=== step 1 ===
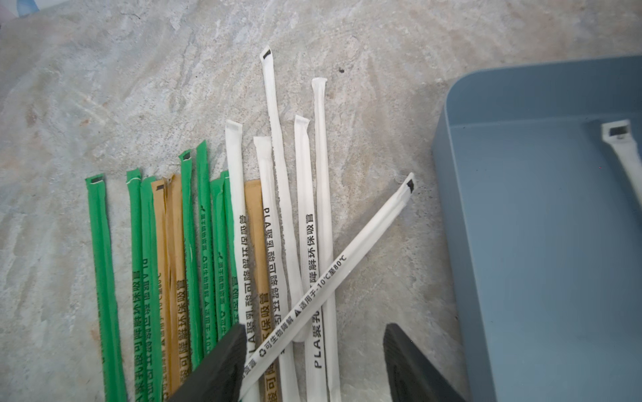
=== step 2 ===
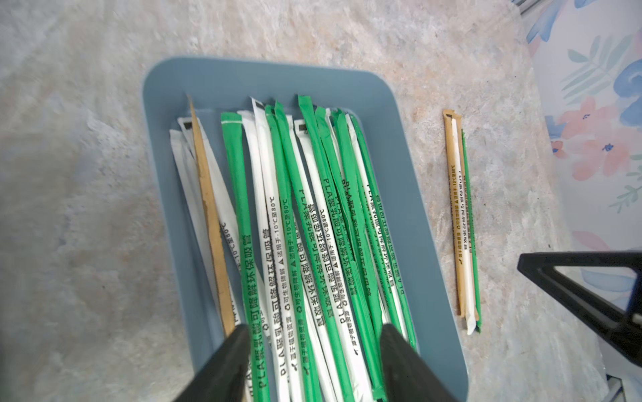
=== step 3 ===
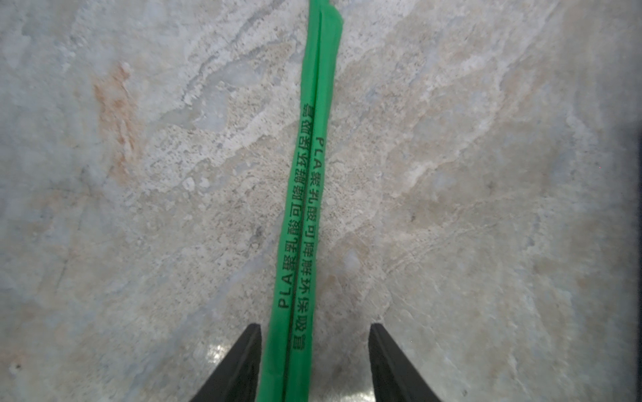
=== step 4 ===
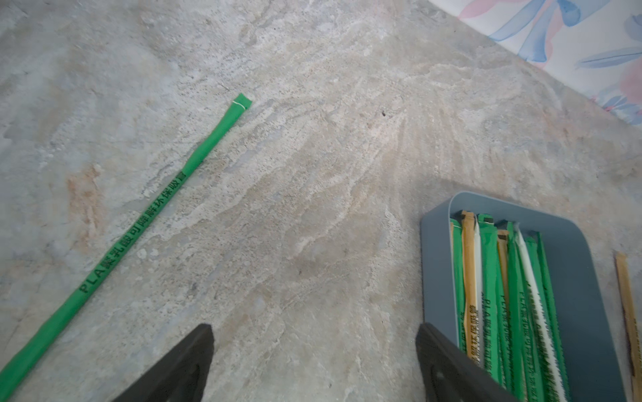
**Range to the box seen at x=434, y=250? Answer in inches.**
7.8

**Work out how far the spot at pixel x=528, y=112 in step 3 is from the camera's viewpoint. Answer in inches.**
4.7

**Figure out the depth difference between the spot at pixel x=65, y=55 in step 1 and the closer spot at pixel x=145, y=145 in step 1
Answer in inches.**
2.2

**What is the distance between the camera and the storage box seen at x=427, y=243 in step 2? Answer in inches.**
7.3

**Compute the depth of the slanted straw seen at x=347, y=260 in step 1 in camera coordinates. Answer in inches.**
5.6

